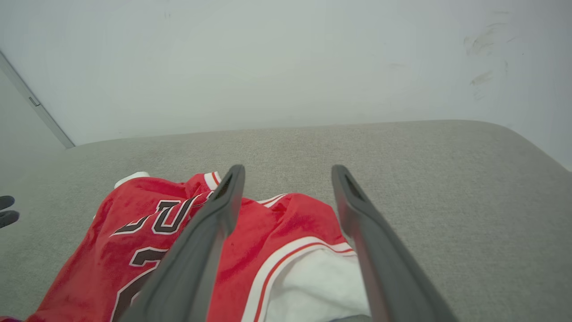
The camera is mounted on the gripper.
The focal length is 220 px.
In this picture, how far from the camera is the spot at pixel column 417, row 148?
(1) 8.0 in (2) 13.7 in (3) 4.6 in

2

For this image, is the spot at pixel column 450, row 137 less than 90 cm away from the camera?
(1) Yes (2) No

1

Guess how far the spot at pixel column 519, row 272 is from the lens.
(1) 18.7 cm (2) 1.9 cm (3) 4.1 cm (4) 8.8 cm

1

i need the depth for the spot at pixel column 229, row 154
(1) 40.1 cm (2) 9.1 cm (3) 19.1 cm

1

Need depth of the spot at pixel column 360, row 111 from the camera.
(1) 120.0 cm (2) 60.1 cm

2

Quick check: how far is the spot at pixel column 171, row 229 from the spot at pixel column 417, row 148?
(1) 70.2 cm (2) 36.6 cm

2

